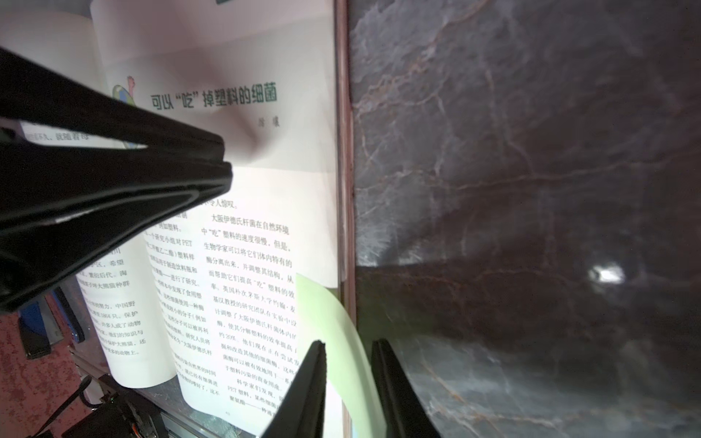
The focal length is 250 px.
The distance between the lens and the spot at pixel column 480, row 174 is 8 cm.
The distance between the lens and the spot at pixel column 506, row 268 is 9 cm.
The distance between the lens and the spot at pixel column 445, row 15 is 8 cm.
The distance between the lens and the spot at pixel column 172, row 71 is 12 cm.
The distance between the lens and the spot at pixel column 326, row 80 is 10 cm.
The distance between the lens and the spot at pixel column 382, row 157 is 10 cm.
